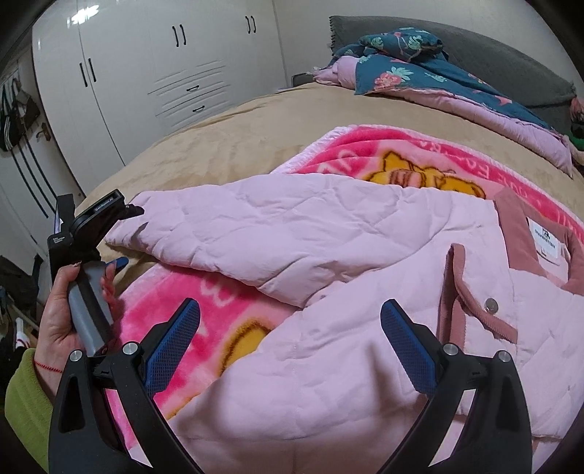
The pale pink quilted jacket located at x=347, y=313 or the bright pink cartoon blanket located at x=383, y=153: which one is nearer the camera?
the pale pink quilted jacket

Point x=204, y=55 nearer to the lens than the teal floral quilt located at x=419, y=73?
nope

What's the range from the camera to point x=253, y=148?
~19.9 in

Estimate the camera's range to point x=114, y=126.
~43.2 in

Point x=232, y=55 or point x=380, y=406, which one's closer?
point x=380, y=406

From the pale pink quilted jacket located at x=347, y=313, how far is the teal floral quilt located at x=419, y=73?
~45.3 in

